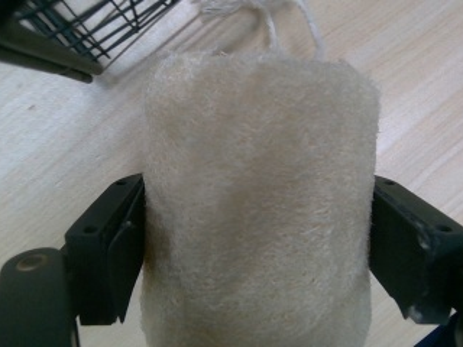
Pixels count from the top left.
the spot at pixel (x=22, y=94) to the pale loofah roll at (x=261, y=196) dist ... 9 cm.
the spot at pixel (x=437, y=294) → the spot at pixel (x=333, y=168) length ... 4 cm.
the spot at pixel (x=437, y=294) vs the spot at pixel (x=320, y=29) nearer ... The spot at pixel (x=437, y=294).
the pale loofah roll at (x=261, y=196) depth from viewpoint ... 7 cm.
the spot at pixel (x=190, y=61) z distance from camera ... 7 cm.
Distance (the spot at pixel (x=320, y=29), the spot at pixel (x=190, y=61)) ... 8 cm.
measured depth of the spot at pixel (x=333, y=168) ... 7 cm.
